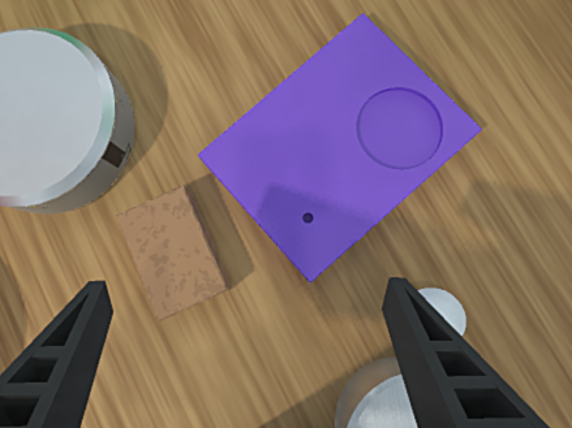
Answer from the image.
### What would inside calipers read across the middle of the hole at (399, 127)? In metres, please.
~0.04 metres

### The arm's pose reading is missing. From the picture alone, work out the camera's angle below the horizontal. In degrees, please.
~83 deg

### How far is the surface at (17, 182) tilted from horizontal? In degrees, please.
~0 deg

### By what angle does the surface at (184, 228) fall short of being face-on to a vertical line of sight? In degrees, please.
~0 deg

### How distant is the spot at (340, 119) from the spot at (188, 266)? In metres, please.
~0.10 metres

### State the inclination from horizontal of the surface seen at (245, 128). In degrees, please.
~0 deg

